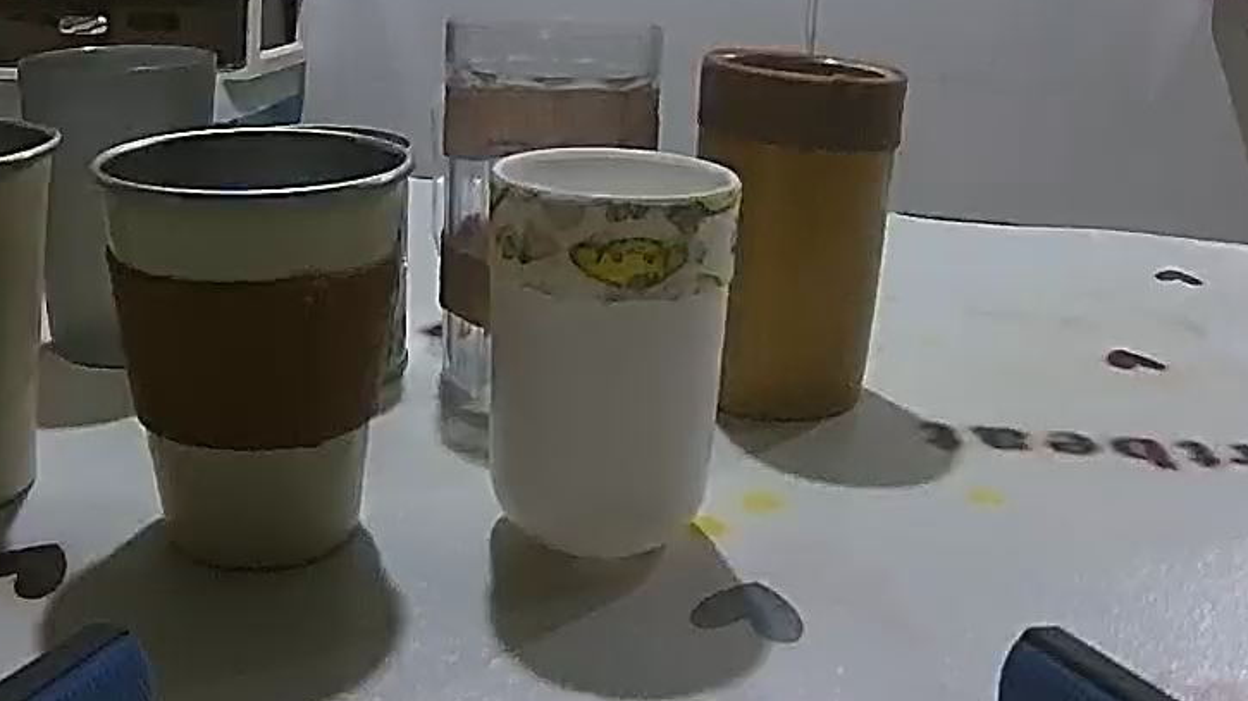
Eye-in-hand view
In this image, which is closer: the brown-sleeved cup at pixel (803, 126) or the white cup at pixel (611, 250)?
white cup
How broad is the white cup at pixel (611, 250)? Report lengths in inches.
2.3
Give an estimate of the overall length of the white cup at pixel (611, 250). Report lengths in inches.
4.4
